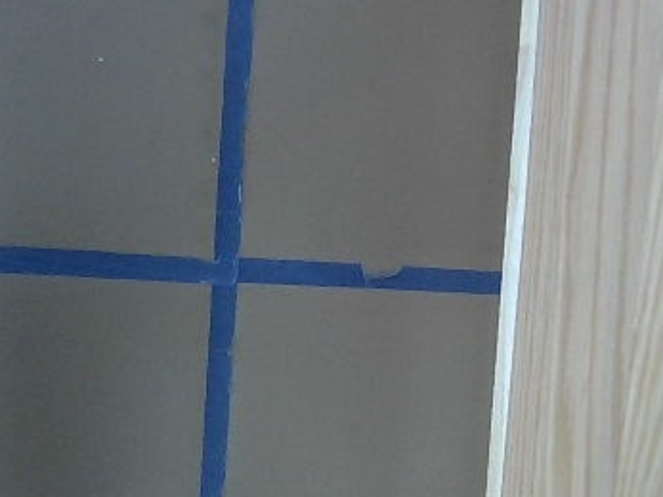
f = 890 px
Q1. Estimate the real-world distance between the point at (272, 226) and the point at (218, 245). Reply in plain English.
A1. Looks like 22 millimeters.

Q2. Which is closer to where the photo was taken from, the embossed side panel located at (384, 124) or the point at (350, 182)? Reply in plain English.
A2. The camera can't see the embossed side panel from here.

